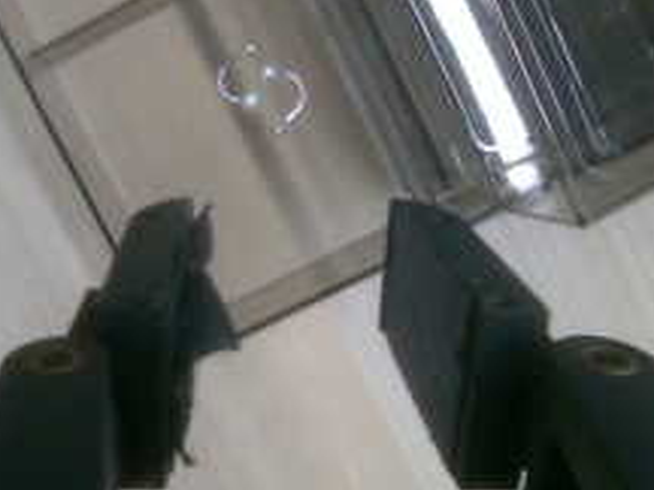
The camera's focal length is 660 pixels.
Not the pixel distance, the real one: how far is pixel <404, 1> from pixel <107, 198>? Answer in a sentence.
The vector from pixel <404, 1> to pixel <107, 198> has a length of 12.3 cm.
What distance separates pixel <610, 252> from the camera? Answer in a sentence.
Along the camera's viewing axis, pixel <610, 252> is 26.0 cm out.
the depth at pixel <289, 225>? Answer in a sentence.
Relative to the camera, pixel <289, 225> sits at a depth of 23.4 cm.
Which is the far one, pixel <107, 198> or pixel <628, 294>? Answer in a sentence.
In this photo, of pixel <107, 198> and pixel <628, 294>, the more distant one is pixel <628, 294>.
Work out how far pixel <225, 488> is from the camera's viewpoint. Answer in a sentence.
The image puts pixel <225, 488> at a depth of 24.6 cm.
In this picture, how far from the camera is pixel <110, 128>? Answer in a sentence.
From the lens, pixel <110, 128> is about 21.5 cm away.
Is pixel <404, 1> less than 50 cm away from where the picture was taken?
yes
